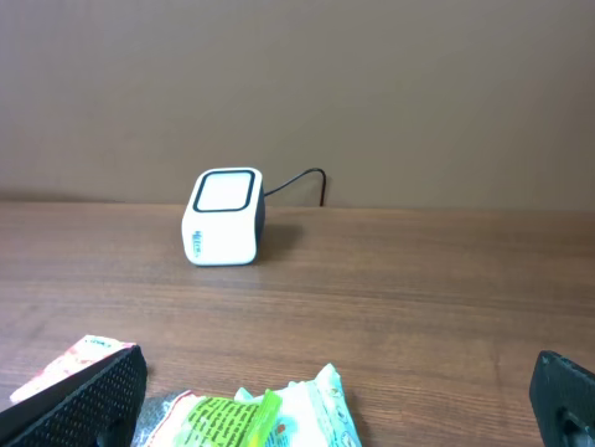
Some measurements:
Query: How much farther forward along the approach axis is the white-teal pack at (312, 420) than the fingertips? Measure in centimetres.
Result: Looks like 10.9 cm.
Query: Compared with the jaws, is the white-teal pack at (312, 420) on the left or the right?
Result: Looks like left.
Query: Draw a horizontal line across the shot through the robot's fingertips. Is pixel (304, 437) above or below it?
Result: In the shot, pixel (304, 437) is below the robot's fingertips.
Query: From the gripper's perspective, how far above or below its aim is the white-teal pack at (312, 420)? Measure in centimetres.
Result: Roughly 15.0 cm down.
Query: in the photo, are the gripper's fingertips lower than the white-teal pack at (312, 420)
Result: No.
